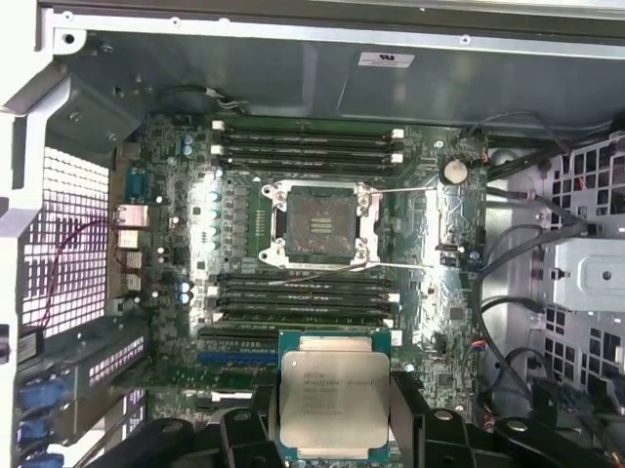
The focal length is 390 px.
To pick up the cpu socket at (324, 219), how wide is it across in millimeters? Answer in JSON.
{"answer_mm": 86}
